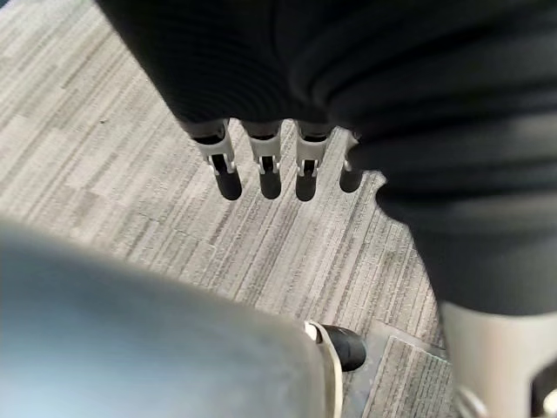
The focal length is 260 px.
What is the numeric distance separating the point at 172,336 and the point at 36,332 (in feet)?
0.18

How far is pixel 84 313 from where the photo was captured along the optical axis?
12.8 cm

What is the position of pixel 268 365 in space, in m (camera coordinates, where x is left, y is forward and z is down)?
(0.010, 0.156, 0.087)

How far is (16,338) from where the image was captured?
0.11m

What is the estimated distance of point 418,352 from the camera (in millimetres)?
437

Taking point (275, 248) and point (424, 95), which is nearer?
point (424, 95)

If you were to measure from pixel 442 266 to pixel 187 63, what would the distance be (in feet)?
0.28

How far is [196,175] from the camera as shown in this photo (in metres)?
0.54

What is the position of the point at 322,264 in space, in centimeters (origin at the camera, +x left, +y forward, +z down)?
(-6.9, 48.5, 8.7)

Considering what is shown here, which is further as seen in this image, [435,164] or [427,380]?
[427,380]

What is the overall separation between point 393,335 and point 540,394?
1.401 feet

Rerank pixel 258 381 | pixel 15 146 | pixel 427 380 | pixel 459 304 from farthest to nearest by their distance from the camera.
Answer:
pixel 15 146, pixel 427 380, pixel 258 381, pixel 459 304

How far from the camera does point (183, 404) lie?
0.12 meters

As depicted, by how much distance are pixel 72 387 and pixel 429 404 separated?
0.49m

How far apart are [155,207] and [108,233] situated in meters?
0.10

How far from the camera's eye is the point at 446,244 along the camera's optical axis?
6.3 centimetres

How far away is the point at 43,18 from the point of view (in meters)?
0.68

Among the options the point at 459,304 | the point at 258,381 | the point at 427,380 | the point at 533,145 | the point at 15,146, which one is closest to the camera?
the point at 533,145

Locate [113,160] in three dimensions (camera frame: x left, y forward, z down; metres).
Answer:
(0.356, 0.552, -0.117)

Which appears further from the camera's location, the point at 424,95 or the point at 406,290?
the point at 406,290

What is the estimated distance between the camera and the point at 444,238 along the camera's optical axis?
6.2cm

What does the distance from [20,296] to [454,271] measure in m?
0.17

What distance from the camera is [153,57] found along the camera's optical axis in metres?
0.07
